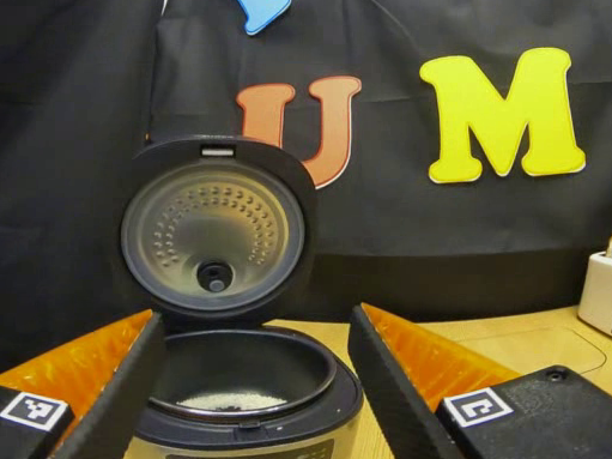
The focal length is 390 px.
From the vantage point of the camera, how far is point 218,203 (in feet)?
1.17

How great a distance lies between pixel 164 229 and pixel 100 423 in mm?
294

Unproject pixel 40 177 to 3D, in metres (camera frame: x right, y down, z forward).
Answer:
(-0.624, -0.108, 0.731)

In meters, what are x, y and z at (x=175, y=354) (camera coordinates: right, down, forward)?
(-0.133, 0.158, 0.373)

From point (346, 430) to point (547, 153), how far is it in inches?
25.22

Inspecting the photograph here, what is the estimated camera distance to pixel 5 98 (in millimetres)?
617

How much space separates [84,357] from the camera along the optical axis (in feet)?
0.35

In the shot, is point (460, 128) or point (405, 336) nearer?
point (405, 336)

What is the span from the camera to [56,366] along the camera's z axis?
0.10m

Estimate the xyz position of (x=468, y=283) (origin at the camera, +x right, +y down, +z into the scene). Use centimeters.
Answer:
(32.9, 13.7, 72.0)

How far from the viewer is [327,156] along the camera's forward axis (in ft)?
2.64

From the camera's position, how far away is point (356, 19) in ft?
2.43

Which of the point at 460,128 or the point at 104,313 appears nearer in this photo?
the point at 460,128

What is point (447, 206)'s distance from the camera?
70.8 cm

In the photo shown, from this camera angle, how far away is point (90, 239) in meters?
0.84

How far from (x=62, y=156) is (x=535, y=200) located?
1047 mm

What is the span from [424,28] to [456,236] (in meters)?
0.49

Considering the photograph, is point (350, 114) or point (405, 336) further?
point (350, 114)

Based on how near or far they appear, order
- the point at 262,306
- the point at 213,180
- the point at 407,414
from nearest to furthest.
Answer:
the point at 407,414 → the point at 213,180 → the point at 262,306

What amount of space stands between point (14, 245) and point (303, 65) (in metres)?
0.85

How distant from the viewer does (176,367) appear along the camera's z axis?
1.241 feet

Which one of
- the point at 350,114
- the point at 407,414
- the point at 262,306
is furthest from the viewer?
the point at 350,114

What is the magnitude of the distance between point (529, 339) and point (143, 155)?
705 millimetres
